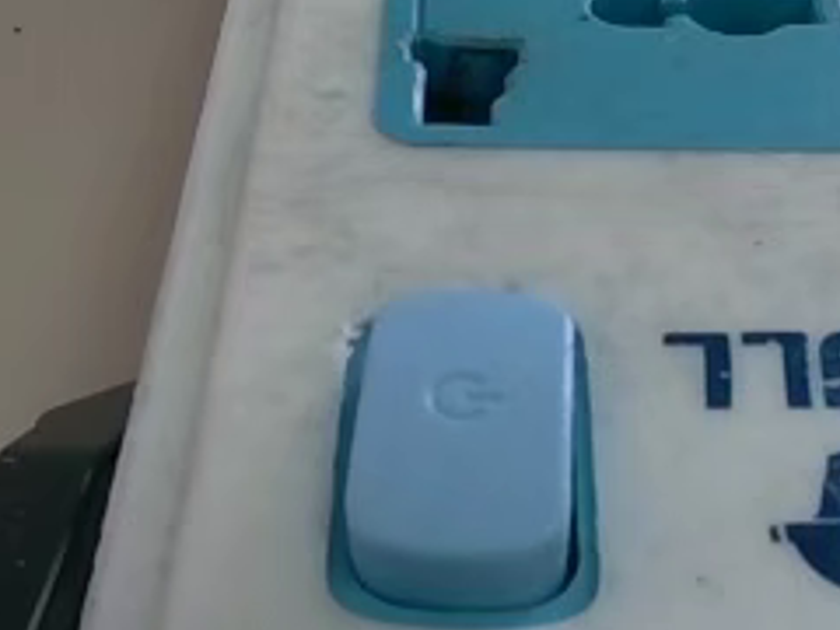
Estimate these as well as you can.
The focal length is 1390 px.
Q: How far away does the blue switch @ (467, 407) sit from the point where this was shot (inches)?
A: about 2.7 inches
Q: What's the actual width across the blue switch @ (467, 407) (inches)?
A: about 0.4 inches
